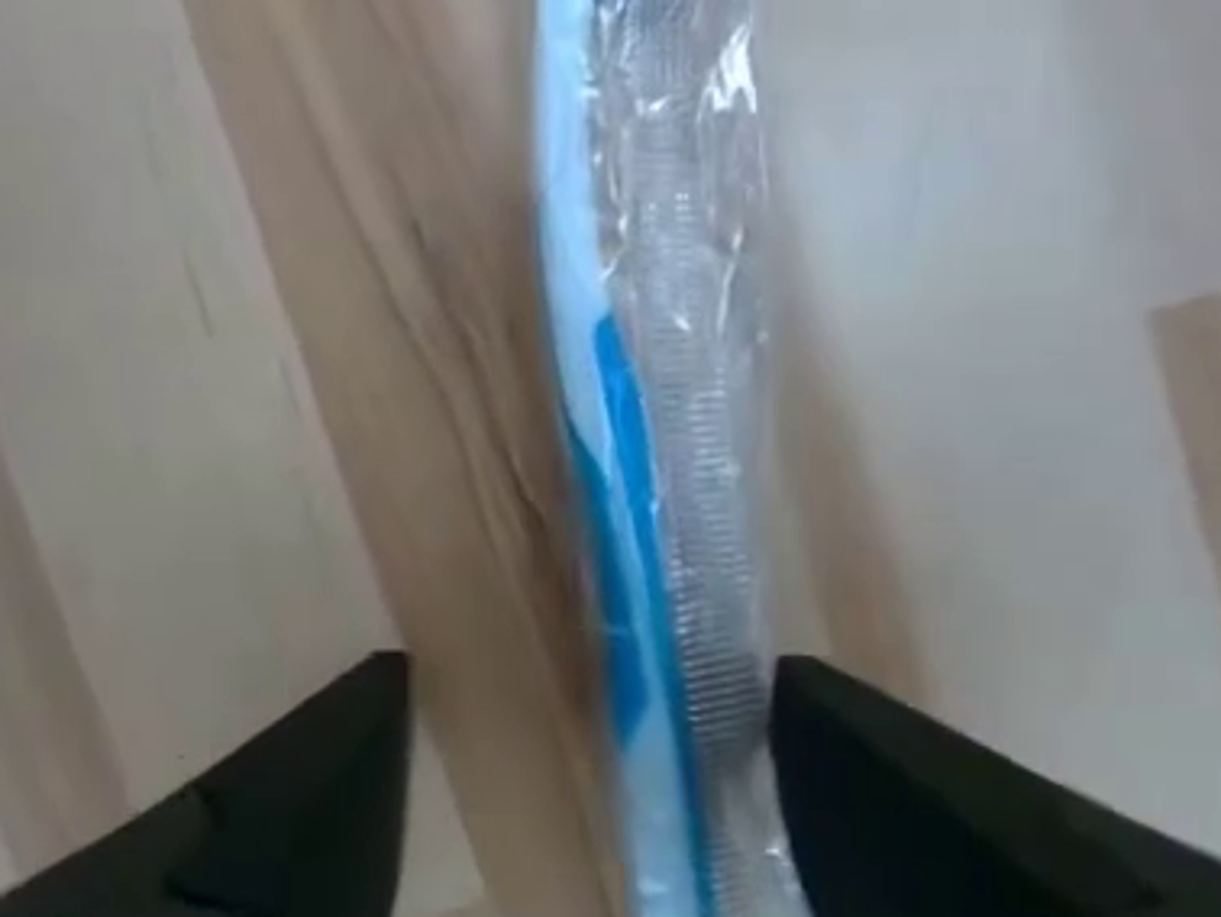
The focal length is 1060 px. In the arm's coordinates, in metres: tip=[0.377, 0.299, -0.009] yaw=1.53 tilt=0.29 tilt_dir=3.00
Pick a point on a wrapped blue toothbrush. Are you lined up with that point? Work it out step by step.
Wrapped blue toothbrush: at (641, 482)
Going straight down, the gripper lands at: (595, 696)
Gap right in the image ≈ 0.004 m
Gap up in the image ≈ 0.023 m
Image right, in the arm's axes = (cos(yaw), sin(yaw)) = (cos(1.53), sin(1.53)) = (0.041, 0.999)
Image up, in the arm's axes = (-sin(yaw), cos(yaw)) = (-0.999, 0.041)
Move = gap right × image right + gap up × image up = 0.004 × (0.041, 0.999) + 0.023 × (-0.999, 0.041) = (-0.023, 0.005) m
Target = tip + move = (0.377, 0.299) + (-0.023, 0.005) = (0.354, 0.304) m
Distance to move = √((-0.023)² + 0.005²) = 0.024 m
Lined up (within 0.02 m)? 0.024 ≥ 0.02, so no
